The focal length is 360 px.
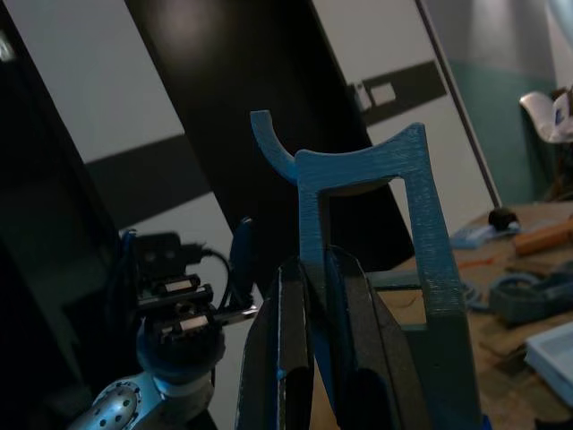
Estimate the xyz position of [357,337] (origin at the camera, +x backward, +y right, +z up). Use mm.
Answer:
(-70, 14, -25)

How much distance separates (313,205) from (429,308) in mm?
42

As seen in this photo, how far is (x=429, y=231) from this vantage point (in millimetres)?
99

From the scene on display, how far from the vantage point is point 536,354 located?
33.3 cm

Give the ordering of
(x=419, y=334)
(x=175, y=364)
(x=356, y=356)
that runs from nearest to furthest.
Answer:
(x=356, y=356), (x=419, y=334), (x=175, y=364)

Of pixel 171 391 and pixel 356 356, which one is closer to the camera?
pixel 356 356

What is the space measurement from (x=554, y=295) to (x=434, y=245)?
42.2 cm

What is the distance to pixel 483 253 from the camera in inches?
27.02

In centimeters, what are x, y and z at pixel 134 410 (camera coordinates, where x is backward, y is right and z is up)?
(-31.8, -13.4, -17.7)

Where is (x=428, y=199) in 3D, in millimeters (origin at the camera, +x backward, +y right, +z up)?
(-101, 40, 3)

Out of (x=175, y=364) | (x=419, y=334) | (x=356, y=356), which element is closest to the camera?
(x=356, y=356)

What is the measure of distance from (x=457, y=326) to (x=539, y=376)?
34.2 centimetres

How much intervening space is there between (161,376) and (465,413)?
0.27m

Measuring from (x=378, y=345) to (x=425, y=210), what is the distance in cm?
4.5

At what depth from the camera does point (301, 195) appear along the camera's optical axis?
111 millimetres

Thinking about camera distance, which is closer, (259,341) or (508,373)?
(259,341)

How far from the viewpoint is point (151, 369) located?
0.29 m

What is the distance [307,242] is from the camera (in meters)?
0.10

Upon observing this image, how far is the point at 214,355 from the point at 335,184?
0.24 meters

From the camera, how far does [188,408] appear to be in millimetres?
325

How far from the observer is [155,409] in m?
0.32

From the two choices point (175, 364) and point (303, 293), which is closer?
point (303, 293)

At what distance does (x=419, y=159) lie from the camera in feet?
0.34
